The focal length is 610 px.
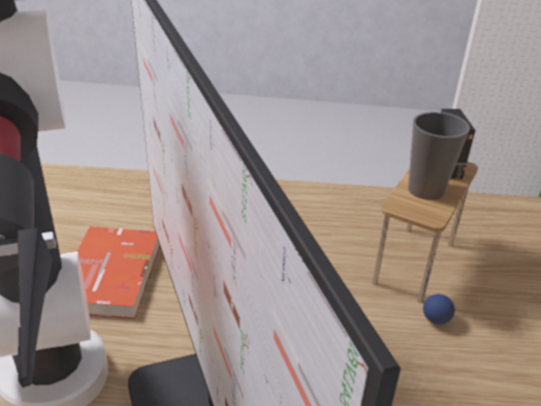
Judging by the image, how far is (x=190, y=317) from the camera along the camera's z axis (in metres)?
0.69

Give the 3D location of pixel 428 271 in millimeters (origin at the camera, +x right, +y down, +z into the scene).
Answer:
(224, 97, 871)

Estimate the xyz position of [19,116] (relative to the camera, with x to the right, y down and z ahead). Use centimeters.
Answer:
(-20.2, -7.0, 47.9)

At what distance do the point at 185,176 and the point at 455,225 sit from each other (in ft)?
1.90

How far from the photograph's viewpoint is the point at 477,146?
205.1cm

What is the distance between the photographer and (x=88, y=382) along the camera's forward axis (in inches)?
28.42

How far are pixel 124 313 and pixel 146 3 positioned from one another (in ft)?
1.46

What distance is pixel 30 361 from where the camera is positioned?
1.206 feet

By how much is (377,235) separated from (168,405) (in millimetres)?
475

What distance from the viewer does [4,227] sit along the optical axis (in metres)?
0.41

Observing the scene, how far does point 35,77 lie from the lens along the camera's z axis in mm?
490

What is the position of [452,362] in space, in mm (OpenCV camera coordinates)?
(243, 213, 818)

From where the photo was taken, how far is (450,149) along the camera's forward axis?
80.6 cm

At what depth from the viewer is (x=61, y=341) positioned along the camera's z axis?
0.67 metres

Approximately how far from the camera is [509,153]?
2058mm
